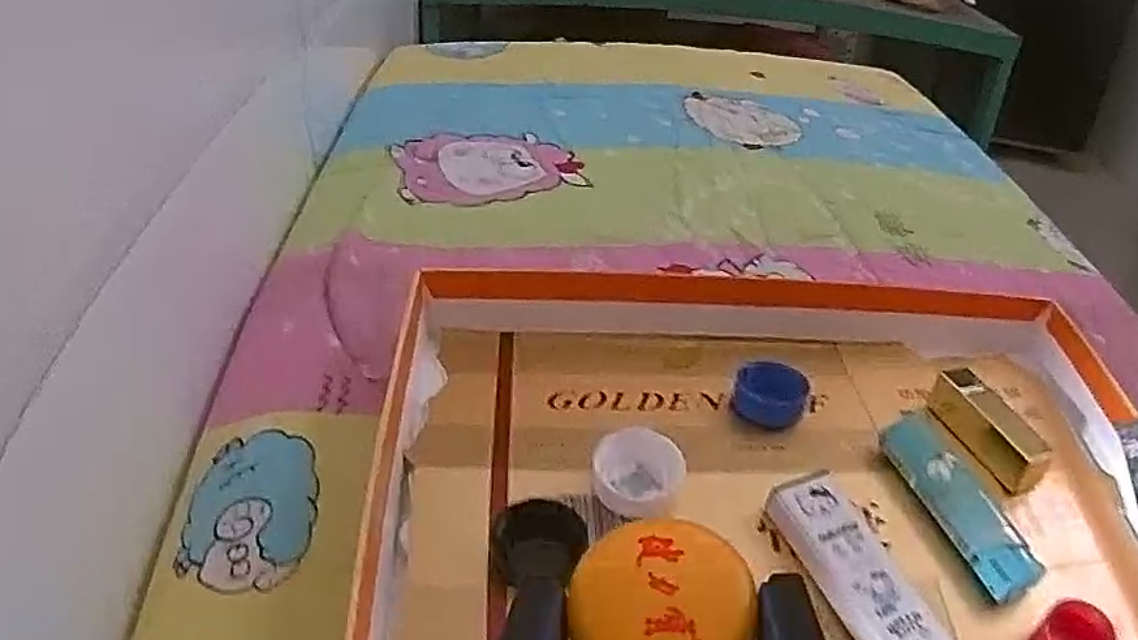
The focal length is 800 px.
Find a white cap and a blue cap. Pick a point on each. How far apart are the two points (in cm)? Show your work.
White cap: pixel (637, 468), depth ~ 26.5 cm
Blue cap: pixel (770, 394), depth ~ 31.1 cm
Offset across the image ~ 5.6 cm
Depth offset = 31.1 - 26.5 = 4.6 cm
Straight-line distance = sqrt(offset across the image**2 + depth offset**2) = sqrt(5.6**2 + 4.6**2) = 7.2 cm
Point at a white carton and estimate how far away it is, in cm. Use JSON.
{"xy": [858, 579], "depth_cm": 24.4}
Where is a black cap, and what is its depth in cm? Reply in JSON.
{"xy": [535, 533], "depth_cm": 24.0}
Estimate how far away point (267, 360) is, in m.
0.311
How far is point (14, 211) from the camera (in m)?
0.157
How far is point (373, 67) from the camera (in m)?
0.619
